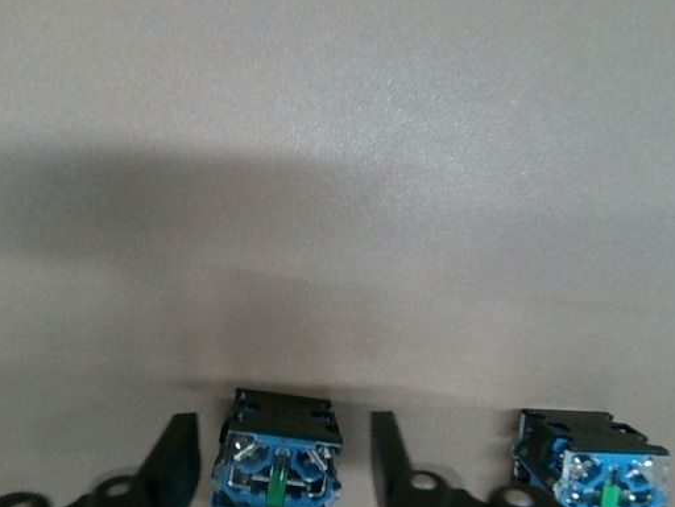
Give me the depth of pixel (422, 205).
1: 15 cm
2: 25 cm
1
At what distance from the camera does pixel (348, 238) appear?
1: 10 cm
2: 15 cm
2
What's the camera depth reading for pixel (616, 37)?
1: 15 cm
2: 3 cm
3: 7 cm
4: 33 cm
1
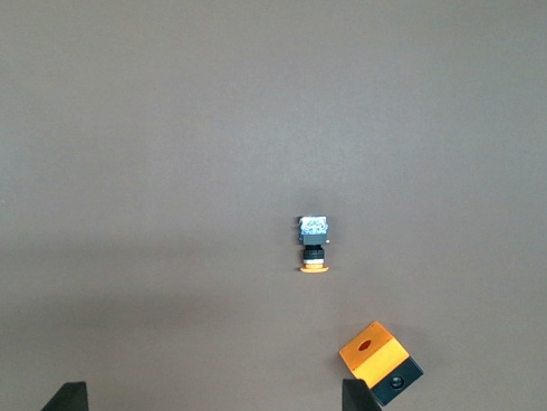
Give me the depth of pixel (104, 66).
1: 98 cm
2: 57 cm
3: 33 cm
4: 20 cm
2
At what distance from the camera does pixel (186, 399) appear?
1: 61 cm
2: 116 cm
1
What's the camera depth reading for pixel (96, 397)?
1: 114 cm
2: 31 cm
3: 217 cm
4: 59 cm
4
